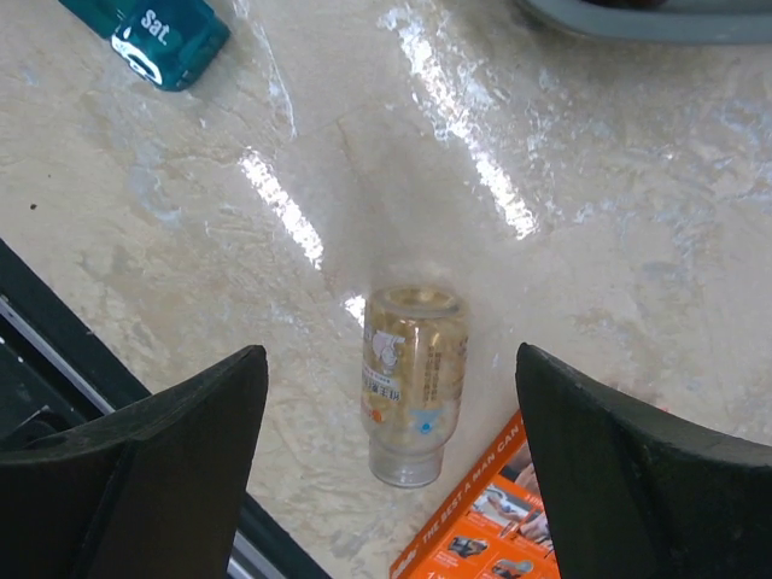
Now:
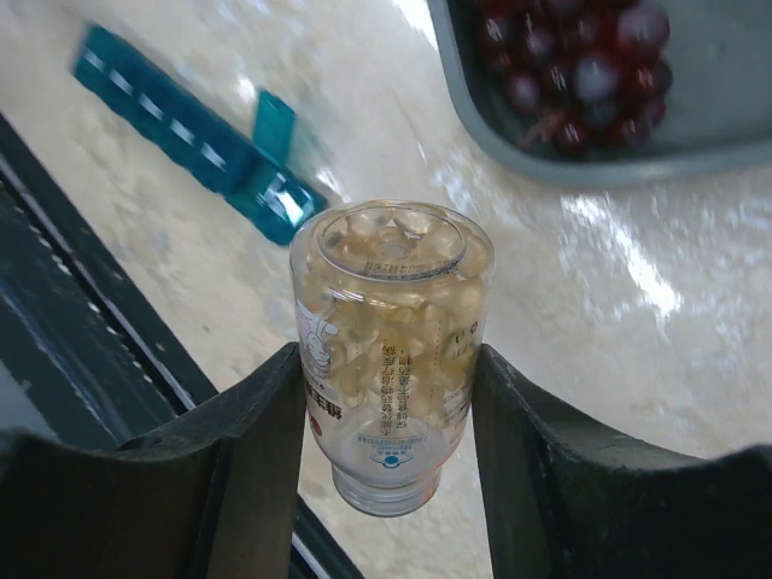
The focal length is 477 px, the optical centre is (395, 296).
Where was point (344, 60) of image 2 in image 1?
out of view
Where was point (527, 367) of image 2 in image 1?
[474, 272]
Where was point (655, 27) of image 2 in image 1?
out of view
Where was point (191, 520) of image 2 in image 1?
on the gripper
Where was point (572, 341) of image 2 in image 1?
[527, 245]
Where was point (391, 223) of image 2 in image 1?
moved
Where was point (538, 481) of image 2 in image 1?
on the gripper
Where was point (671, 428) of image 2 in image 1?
[610, 340]
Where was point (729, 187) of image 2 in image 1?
[717, 80]
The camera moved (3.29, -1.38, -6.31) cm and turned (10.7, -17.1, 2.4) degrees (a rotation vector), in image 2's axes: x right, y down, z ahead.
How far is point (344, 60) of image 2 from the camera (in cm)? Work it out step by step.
Same point in image 1: out of view, so can't triangulate
Depth by eye ≈ 29.1 cm
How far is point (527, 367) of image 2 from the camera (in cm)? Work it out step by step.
Same point in image 1: (474, 272)
Lens distortion: small
With the camera's turn undone = (474, 272) rotated by (-10.7, 17.1, -2.4) degrees = (635, 357)
Parallax in x = 635 − 527 = 108 px
Pixels from centre = 635 − 395 = 240 px
Depth = (focal length × move right − pixels from centre × move ahead) / parallax = (477 × 3.29 − 240 × (-6.31)) / 108 = (1569.33 − (-1514.4)) / 108 = 3083.73 / 108 = 28.6 cm
